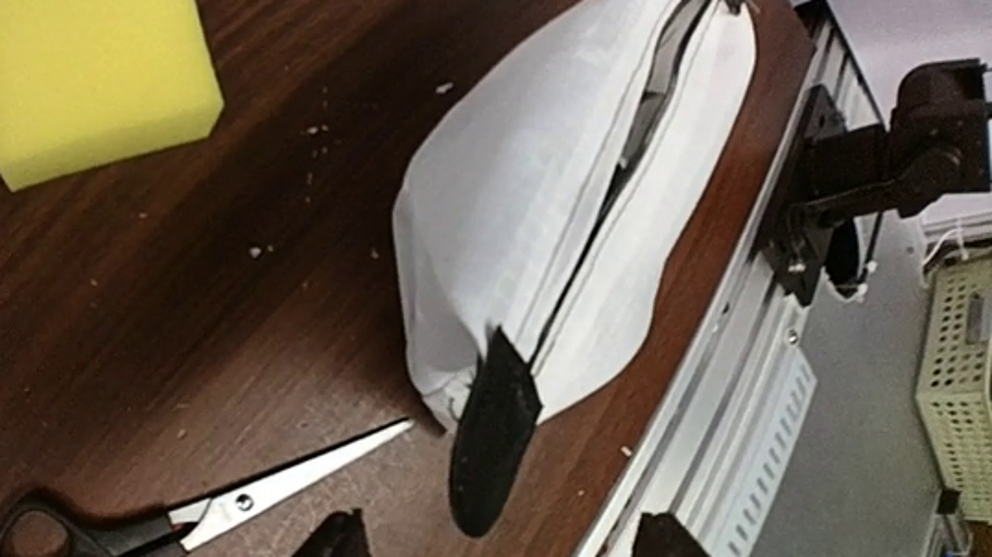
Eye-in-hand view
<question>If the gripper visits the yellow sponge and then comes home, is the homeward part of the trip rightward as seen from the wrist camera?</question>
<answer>yes</answer>
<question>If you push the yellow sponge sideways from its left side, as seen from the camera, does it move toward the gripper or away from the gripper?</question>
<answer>toward the gripper</answer>
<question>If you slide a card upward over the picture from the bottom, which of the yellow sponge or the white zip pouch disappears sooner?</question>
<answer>the white zip pouch</answer>
